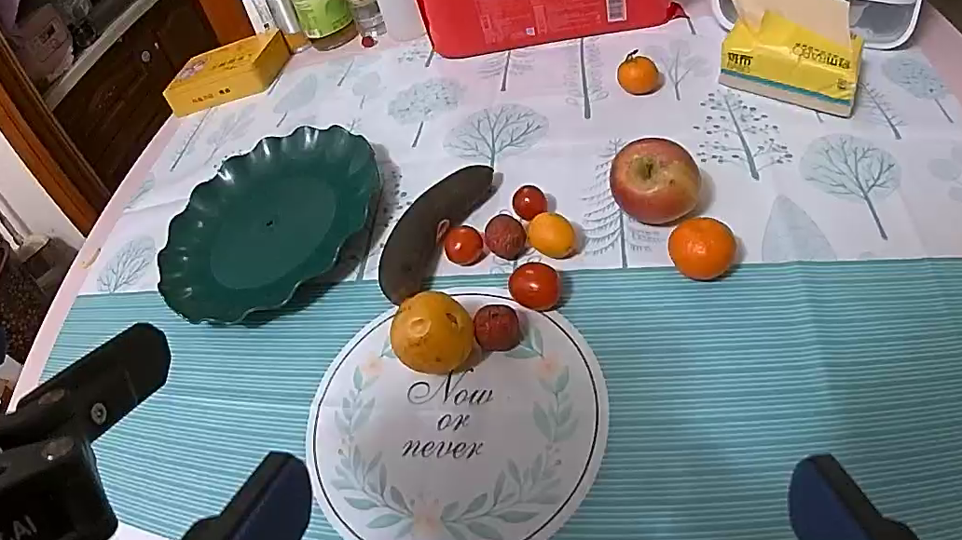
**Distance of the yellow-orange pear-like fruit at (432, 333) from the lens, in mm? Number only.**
344

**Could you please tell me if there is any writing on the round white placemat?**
Yes, there is.

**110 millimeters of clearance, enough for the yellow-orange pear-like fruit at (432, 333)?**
Yes

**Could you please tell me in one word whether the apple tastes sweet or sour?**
Unknown

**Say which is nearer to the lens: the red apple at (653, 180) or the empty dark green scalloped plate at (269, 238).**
red apple

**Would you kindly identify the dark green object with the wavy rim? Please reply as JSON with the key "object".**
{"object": "plate"}

